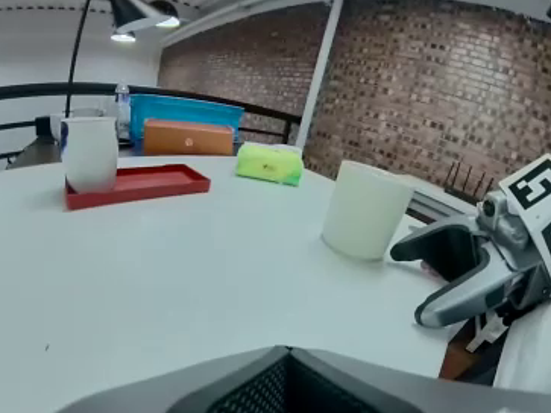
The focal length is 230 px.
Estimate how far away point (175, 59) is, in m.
4.245
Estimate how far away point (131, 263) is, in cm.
17.0
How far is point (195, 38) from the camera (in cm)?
362.4
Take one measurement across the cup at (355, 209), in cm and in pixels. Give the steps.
True size ≈ 8.1 cm
Edge pixels: (331, 201), (398, 224)
Apparent size = sqrt((398 - 331)^2 + (224 - 201)^2) = 71 px
